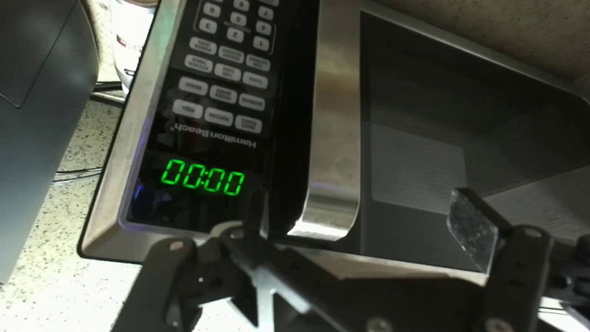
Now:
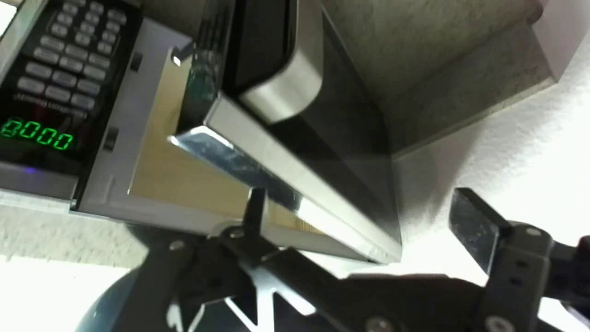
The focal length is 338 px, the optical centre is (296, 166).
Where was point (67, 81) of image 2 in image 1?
[227, 98]
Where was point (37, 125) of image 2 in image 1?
[201, 168]
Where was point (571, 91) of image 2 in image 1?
out of view
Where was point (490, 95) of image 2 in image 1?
out of view
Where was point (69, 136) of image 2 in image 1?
[240, 175]
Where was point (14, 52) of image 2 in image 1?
[163, 65]
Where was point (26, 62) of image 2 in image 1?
[178, 78]
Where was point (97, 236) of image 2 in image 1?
hidden
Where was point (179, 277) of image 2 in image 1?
on the gripper
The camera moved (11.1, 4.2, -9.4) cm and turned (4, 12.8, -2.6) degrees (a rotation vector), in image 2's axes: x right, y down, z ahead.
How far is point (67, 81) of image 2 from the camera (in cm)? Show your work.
In image 1: (227, 98)
Lens distortion: small
Corrected for the turn = (227, 98) rotated by (-4, -12.8, 2.6) degrees = (147, 113)
Disparity in x = 147 - 67 = 80 px
Pixels from centre = 147 - 296 = -149 px
Depth = (focal length * move right - pixels from centre * move ahead) / disparity = (338 * 11.1 - (-149) * (-9.4)) / 80 = (3751.8 - 1400.6) / 80 = 2351.2 / 80 = 29.4 cm
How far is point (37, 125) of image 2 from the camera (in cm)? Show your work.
In image 1: (201, 168)
Lens distortion: small
Corrected for the turn = (201, 168) rotated by (-4, -12.8, 2.6) degrees = (112, 186)
Disparity in x = 112 - 37 = 75 px
Pixels from centre = 112 - 296 = -184 px
Depth = (focal length * move right - pixels from centre * move ahead) / disparity = (338 * 11.1 - (-184) * (-9.4)) / 75 = (3751.8 - 1729.6) / 75 = 2022.2 / 75 = 27.0 cm
